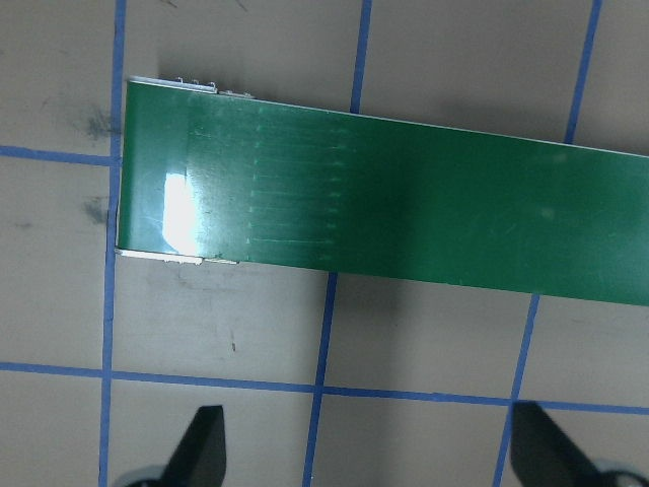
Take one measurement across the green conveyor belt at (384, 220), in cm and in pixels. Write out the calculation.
Physical size ≈ 14.9 cm
Edge pixels: (379, 275), (396, 121)
Apparent size = sqrt((396 - 379)^2 + (275 - 121)^2) = 155 px
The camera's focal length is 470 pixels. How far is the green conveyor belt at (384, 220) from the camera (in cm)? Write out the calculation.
Depth = focal length * physical size / apparent size = 470 * 14.9 / 155 = 45.2 cm
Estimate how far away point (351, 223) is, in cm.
45.2
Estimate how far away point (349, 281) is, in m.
0.534
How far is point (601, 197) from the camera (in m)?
0.466
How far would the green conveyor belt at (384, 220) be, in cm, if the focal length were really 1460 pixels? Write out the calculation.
Depth = focal length * physical size / apparent size = 1460 * 14.9 / 155 = 140.3 cm
